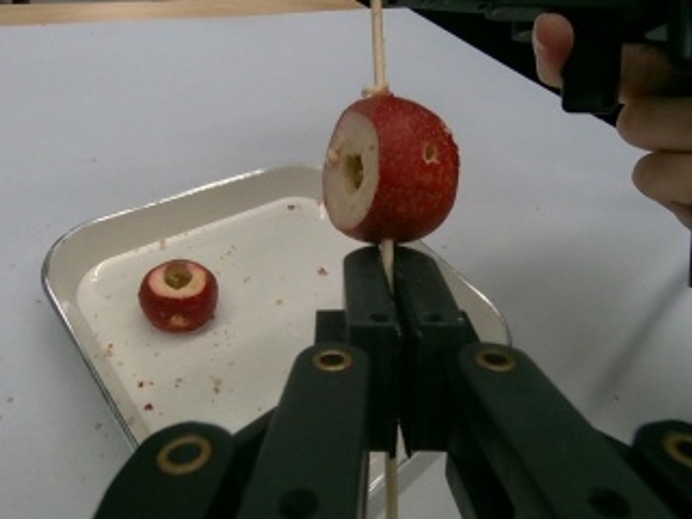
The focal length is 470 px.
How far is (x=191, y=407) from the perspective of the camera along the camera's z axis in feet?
0.53

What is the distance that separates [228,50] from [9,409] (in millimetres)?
321

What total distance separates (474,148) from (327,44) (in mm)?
186

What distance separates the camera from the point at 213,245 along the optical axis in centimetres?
21.9

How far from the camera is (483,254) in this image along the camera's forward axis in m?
0.27

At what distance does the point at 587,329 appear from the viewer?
0.24 m

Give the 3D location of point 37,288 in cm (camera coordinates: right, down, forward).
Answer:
(-12.5, 1.2, 18.4)

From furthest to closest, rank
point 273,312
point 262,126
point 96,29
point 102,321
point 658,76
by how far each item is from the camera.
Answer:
point 96,29 → point 262,126 → point 273,312 → point 102,321 → point 658,76

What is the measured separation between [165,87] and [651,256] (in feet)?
1.12

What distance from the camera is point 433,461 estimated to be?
172 mm

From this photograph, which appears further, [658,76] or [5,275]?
[5,275]

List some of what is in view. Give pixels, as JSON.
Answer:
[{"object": "thin wooden skewer", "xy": [379, 44]}]

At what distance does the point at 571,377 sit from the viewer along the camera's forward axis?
21.7 cm

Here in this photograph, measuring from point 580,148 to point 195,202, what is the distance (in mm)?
333

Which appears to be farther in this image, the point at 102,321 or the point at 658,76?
the point at 102,321

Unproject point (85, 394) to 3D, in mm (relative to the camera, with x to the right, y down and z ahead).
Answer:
(-91, 47, 160)

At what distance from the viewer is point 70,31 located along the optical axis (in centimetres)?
34.2

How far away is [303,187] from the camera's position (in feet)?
0.84
